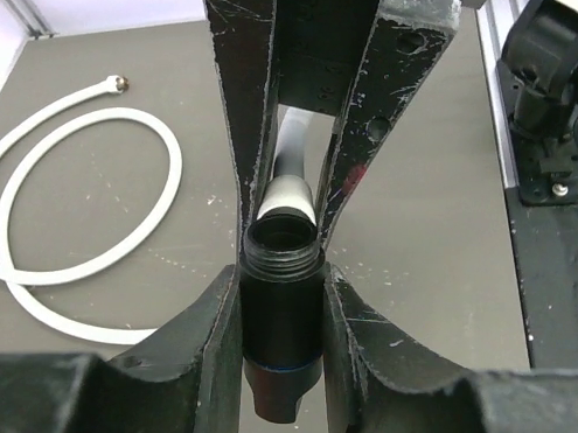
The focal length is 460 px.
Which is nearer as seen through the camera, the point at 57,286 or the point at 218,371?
the point at 218,371

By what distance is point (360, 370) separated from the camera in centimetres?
7.3

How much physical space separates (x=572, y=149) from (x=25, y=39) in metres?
0.852

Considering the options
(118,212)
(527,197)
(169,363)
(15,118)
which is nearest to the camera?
(169,363)

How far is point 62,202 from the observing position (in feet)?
1.843

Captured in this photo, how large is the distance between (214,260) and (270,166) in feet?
1.056

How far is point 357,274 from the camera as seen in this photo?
1.462 feet

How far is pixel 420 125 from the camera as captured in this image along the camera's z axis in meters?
0.522

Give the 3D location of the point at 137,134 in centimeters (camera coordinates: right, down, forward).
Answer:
(-20.0, -10.7, 59.6)

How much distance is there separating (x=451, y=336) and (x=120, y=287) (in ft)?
1.101

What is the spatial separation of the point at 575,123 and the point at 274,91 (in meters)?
0.404

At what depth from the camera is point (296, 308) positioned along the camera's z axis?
0.394ft

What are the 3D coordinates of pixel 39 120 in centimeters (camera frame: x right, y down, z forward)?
(-35.6, -13.6, 63.9)

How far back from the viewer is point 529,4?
0.375 m

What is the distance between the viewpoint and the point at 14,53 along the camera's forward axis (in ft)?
2.497

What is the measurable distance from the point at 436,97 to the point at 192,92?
0.316 metres

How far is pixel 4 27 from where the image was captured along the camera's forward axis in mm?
748

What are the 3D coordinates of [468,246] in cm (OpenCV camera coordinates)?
(17.2, 2.9, 43.9)

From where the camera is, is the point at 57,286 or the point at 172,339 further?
the point at 57,286

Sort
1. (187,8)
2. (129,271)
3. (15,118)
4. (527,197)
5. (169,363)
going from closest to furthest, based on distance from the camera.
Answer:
(169,363) → (527,197) → (129,271) → (15,118) → (187,8)

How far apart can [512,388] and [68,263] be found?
0.551 metres

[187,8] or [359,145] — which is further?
[187,8]

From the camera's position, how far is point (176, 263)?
488 millimetres
